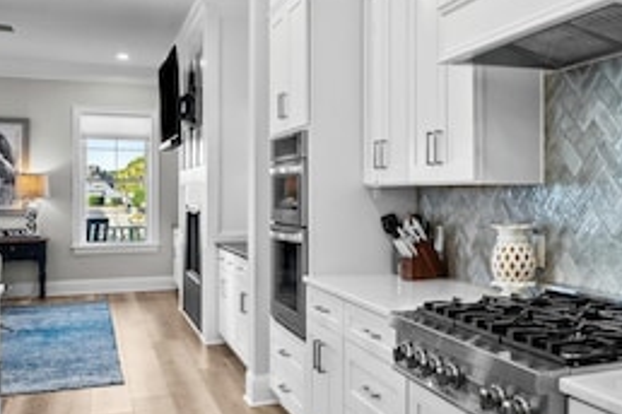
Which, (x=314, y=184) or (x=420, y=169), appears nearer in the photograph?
(x=420, y=169)

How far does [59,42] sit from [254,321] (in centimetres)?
504

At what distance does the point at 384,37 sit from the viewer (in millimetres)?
3320

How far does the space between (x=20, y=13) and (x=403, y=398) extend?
5.87m

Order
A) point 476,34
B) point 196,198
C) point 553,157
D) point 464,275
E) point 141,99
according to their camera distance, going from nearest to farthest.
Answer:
point 476,34 < point 553,157 < point 464,275 < point 196,198 < point 141,99

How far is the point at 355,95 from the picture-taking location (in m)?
3.60

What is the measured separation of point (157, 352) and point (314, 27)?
3.37 metres

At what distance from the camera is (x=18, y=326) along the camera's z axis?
736cm

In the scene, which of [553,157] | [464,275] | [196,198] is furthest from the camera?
[196,198]

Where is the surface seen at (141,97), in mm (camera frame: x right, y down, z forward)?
(-2047, -1374, 9876)

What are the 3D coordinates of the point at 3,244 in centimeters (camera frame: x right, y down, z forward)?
(-328, 40, 898)

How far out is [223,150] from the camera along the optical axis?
613cm

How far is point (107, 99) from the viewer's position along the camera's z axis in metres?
9.77

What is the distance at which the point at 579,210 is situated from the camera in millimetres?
2479

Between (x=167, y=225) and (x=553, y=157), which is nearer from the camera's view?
(x=553, y=157)

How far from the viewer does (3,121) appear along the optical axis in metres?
9.37

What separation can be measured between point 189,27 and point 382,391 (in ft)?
17.1

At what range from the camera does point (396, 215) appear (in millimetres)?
3646

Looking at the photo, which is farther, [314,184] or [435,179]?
[314,184]

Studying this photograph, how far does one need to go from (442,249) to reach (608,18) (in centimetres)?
175

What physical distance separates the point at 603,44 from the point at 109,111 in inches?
327

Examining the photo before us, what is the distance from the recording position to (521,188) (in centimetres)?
283

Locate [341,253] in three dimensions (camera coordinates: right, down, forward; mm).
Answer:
(157, 220, 3592)
